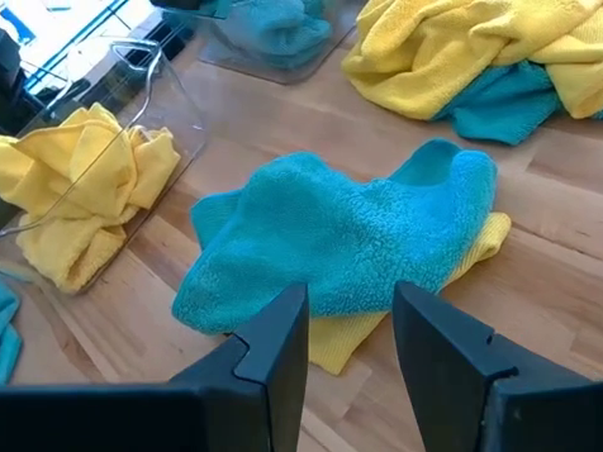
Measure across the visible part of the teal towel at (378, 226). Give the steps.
Actual size ≈ 20.2 cm
Edges: (202, 250), (490, 211)
Size in pixels = √((490 - 202)² + (250 - 211)²) = 291 px
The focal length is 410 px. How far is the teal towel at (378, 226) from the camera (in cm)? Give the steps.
Depth = focal length × actual size / size in pixels = 410 × 20.2 / 291 = 28.5 cm
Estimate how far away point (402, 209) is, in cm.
28.0
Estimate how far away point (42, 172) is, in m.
0.408
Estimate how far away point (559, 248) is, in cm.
26.2
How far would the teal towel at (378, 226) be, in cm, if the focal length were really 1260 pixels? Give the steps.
Depth = focal length × actual size / size in pixels = 1260 × 20.2 / 291 = 87.5 cm
